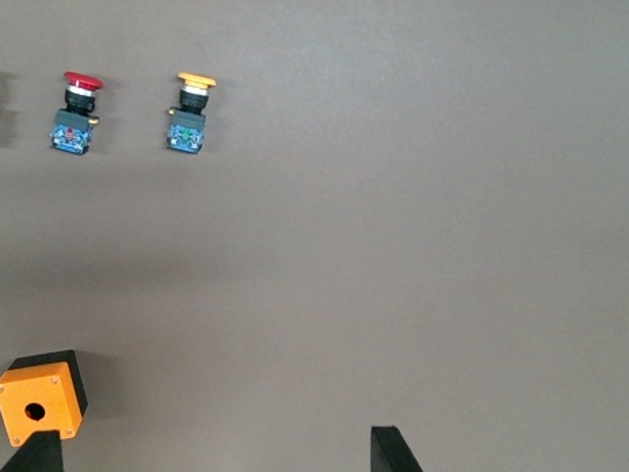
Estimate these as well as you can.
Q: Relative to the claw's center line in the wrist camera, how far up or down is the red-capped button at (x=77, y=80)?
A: up: 7.1 in
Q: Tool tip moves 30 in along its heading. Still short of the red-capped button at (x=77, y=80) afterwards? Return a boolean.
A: false
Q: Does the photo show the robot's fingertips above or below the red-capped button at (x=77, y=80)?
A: below
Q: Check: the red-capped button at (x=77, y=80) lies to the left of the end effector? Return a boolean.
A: true
